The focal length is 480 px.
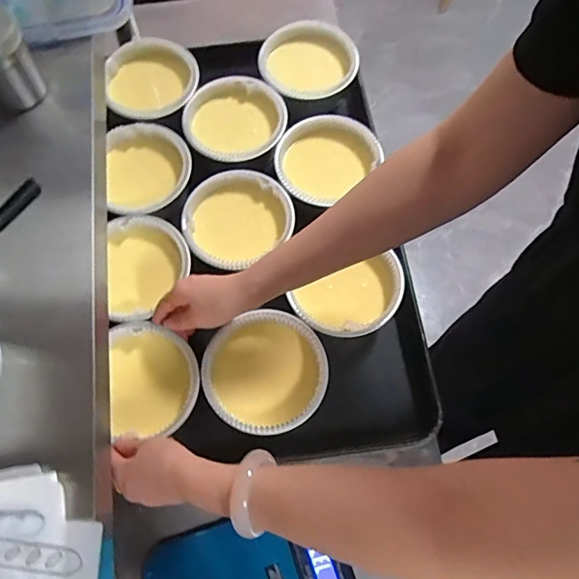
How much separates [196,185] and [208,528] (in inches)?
15.82

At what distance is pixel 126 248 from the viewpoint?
1.960 feet

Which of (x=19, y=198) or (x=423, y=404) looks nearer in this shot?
(x=19, y=198)

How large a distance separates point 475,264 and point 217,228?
0.93 m

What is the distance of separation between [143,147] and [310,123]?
0.23m

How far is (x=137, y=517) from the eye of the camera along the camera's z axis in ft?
1.69

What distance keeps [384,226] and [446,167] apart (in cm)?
7.0

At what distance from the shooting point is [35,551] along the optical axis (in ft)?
0.97

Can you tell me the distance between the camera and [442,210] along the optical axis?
42.6 centimetres

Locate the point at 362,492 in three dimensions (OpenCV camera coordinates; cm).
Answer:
(4.7, 13.1, 30.5)

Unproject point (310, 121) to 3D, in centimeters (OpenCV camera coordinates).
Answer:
(2.7, -22.1, 65.3)

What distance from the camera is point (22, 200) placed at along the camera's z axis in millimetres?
397

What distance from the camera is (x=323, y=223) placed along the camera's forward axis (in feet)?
1.49

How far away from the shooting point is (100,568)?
0.29 metres

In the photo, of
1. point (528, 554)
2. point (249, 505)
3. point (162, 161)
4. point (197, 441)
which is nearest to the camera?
point (528, 554)

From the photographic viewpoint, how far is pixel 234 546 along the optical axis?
18.55 inches

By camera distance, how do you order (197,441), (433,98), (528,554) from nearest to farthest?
(528,554)
(197,441)
(433,98)

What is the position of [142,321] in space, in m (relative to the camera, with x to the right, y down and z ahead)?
(-0.167, 0.037, 0.538)

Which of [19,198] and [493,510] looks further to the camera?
[19,198]

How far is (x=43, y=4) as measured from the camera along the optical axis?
0.47m

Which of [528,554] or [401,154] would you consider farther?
[401,154]

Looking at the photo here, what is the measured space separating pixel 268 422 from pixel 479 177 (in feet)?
1.04

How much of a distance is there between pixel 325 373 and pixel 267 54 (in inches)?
18.53
